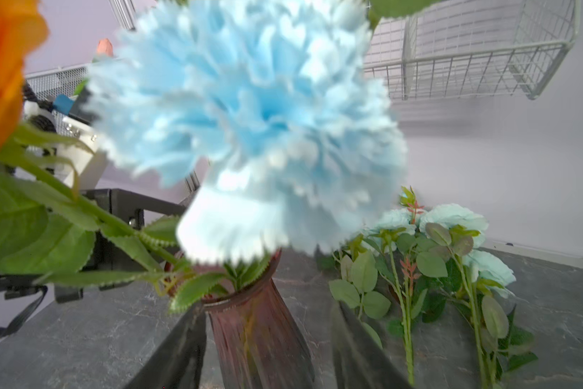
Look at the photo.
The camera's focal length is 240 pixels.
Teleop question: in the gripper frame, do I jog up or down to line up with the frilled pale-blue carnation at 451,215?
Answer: down
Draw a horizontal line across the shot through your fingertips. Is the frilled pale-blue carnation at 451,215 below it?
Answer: no
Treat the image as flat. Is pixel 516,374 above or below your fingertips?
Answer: below
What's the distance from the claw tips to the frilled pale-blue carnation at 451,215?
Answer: about 351 mm
